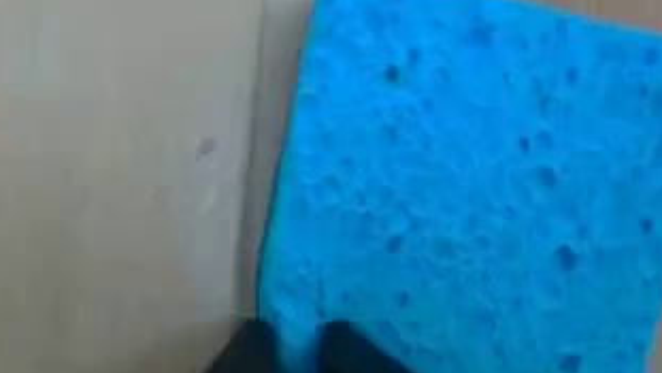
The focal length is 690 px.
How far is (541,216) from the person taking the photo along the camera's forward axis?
99 mm

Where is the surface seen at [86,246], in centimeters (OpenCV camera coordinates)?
(-3.4, 0.8, 9.1)

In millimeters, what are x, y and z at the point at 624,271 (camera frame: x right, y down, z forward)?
(40, 12, 101)

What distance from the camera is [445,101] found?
9.6 cm

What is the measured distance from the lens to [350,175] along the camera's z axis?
94 mm

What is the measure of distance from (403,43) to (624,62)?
3.1 centimetres

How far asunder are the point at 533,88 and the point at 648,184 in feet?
0.070

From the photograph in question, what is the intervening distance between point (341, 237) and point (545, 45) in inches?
1.48

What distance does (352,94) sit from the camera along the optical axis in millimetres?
94

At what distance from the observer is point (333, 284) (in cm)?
9.3

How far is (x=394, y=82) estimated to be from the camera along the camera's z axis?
0.312 feet

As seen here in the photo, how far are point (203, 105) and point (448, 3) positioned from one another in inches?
1.39

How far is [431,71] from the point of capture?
0.096 meters

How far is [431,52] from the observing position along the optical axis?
96 millimetres

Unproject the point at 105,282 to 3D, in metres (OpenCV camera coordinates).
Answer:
(-0.031, 0.013, 0.092)

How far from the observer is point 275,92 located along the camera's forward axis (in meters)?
0.100

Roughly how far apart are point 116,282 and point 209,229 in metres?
0.015
